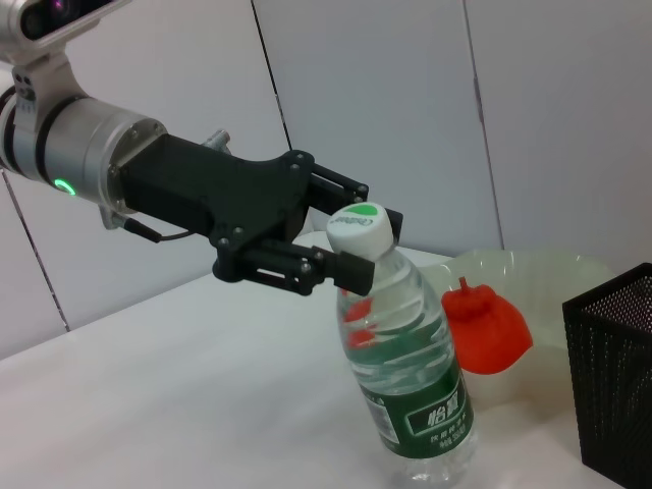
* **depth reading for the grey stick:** Not in this picture
* **line length the fruit plate near (550,269) to point (620,151):** 12.0 cm
* **bottle in view:** Yep
